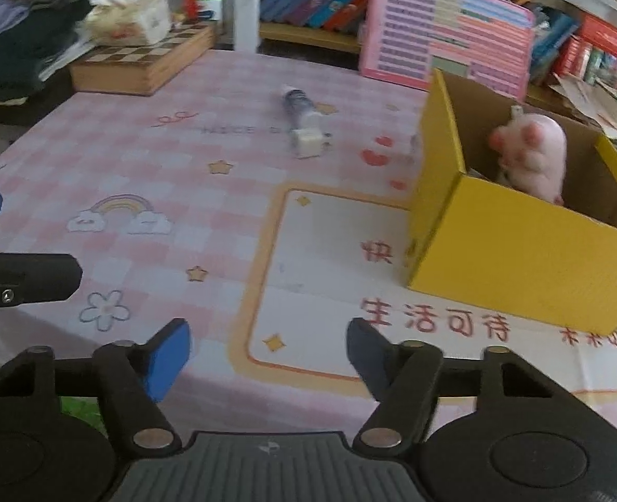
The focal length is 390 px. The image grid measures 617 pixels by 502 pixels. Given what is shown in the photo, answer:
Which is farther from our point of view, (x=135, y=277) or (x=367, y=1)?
(x=367, y=1)

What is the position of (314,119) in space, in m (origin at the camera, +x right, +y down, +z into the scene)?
(0.009, -0.157, 0.446)

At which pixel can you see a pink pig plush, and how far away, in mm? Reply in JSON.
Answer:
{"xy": [534, 152], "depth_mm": 339}

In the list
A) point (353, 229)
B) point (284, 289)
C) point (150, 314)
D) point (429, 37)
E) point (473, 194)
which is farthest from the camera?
point (429, 37)

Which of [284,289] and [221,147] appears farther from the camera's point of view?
[221,147]

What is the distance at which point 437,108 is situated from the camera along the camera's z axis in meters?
0.342

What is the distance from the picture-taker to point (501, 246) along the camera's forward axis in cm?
26.4

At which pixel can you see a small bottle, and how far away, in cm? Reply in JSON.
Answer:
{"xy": [297, 103], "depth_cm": 46.4}

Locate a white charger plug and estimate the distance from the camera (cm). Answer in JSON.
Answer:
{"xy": [308, 142], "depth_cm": 41.7}

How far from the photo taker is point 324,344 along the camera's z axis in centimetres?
27.7

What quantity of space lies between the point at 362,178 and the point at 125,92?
14.67 inches

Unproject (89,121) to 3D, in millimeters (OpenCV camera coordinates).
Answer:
(-295, -175, 443)

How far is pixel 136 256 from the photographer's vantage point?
30.5 centimetres

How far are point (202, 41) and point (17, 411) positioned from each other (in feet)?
2.355

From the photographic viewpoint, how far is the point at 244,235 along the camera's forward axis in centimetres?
33.8

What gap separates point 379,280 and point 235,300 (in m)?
0.121

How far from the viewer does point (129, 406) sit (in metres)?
0.063

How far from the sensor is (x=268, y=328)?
27.9 centimetres

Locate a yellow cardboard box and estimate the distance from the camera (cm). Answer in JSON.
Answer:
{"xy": [524, 262], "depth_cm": 26.9}

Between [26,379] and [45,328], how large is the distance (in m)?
0.227

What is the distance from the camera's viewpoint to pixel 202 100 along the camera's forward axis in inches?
19.87
